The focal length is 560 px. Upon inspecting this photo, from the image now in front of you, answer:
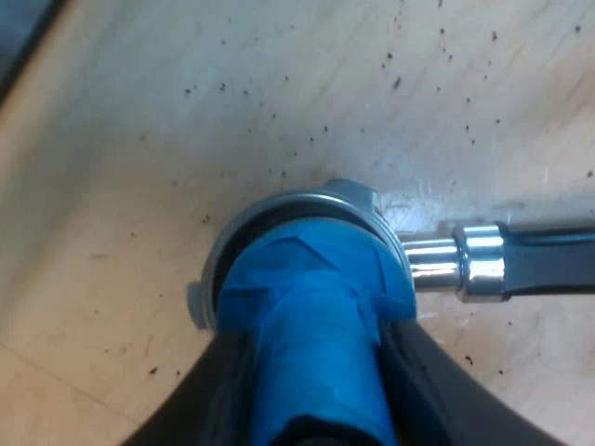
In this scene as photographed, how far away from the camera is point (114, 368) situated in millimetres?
193

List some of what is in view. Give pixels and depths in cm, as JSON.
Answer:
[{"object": "metal holder", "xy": [279, 203], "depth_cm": 14.7}, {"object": "blue tamper", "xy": [317, 307], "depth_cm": 11.0}]

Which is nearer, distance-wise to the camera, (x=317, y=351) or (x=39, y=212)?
(x=317, y=351)

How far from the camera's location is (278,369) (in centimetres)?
9.4

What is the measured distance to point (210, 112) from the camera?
0.617ft

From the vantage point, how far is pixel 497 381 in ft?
0.635

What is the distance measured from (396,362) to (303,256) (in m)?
0.036

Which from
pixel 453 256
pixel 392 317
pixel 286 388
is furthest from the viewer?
pixel 453 256

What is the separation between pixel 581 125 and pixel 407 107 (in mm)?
58

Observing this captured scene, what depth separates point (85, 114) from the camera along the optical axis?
0.616ft

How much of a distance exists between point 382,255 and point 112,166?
0.344 ft

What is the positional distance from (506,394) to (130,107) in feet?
0.522

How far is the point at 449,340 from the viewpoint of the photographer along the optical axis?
0.632 feet

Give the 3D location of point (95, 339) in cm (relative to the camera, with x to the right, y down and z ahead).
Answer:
(-7.1, 3.5, 19.2)

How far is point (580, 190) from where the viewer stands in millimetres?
190

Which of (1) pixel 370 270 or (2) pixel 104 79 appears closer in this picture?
(1) pixel 370 270

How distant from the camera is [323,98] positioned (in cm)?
18.8

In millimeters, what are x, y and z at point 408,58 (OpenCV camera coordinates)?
(34, -59, 187)
